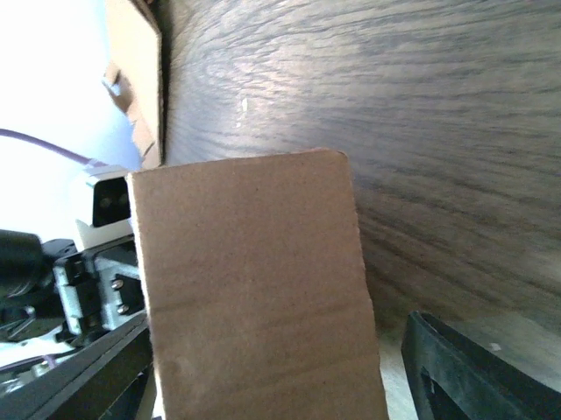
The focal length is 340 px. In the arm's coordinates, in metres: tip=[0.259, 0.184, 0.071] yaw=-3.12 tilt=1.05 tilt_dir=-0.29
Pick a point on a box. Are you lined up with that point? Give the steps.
Box: at (255, 290)
Where the gripper would land if it went straight down: (430, 287)
Gap right in the picture ≈ 0.010 m (measured in the arm's xy plane; from this camera angle, the point appears left of the landing spot)
Gap up in the picture ≈ 0.020 m
Picture right, in the arm's axes = (cos(yaw), sin(yaw)) = (cos(-3.12), sin(-3.12)) = (-1.000, -0.022)
Picture up, in the arm's axes = (-sin(yaw), cos(yaw)) = (0.022, -1.000)
Move = gap right * picture right + gap up * picture up = 0.010 * (-1.000, -0.022) + 0.020 * (0.022, -1.000) = (-0.010, -0.020) m
New position = tip + move = (0.259, 0.184) + (-0.010, -0.020) = (0.249, 0.164) m
Distance to move = sqrt((-0.010)^2 + (-0.020)^2) = 0.022 m
Lined up (within 0.02 m)? 0.022 >= 0.02, so no
